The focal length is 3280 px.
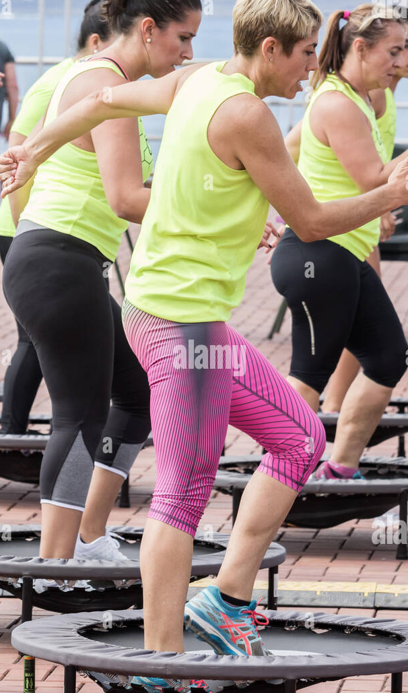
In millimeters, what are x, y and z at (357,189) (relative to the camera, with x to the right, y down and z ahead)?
(577, -589, 12305)

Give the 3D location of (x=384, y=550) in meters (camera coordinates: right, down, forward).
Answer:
(0.70, 0.79, 12.72)

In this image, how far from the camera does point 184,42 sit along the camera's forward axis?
933 cm

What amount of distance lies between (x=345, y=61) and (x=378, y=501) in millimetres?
1673

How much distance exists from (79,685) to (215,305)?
1.73 m

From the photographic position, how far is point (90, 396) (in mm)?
9437

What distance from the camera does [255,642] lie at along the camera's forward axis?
8022 millimetres

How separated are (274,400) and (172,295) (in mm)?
481

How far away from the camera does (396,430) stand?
47.5 feet

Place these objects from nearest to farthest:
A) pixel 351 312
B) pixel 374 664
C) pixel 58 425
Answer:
pixel 374 664 → pixel 58 425 → pixel 351 312

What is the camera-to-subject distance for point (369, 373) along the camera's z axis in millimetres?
12569

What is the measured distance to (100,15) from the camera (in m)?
11.3

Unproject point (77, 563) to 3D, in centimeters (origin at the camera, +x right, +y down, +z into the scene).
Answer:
(-36, 62, 935)

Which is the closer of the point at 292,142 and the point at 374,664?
the point at 374,664

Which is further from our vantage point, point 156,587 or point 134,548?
point 134,548

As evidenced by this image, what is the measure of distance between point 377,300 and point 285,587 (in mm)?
1548

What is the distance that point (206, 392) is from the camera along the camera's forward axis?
771cm

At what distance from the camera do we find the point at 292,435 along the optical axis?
8060 millimetres

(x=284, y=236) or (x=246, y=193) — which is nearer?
(x=246, y=193)

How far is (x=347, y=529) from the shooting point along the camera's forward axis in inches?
537

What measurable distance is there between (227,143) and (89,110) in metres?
0.85

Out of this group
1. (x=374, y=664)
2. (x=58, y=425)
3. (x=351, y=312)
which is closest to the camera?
(x=374, y=664)

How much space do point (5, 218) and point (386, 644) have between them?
6.17 m
